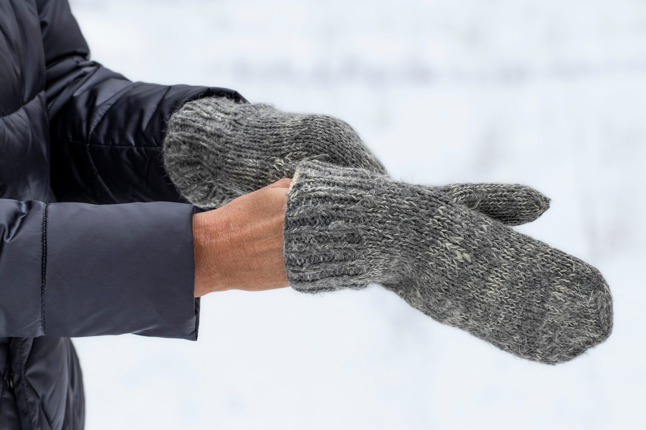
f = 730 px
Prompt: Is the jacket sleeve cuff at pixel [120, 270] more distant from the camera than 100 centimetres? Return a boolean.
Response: false

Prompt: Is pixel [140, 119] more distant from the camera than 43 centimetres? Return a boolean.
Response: true

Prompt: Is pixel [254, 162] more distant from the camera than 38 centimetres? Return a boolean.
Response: true

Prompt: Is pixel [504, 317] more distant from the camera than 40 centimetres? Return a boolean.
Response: true

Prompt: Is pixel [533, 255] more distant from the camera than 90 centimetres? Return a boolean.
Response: false

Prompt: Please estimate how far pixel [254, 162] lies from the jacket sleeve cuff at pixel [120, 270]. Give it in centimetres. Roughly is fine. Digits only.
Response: 22

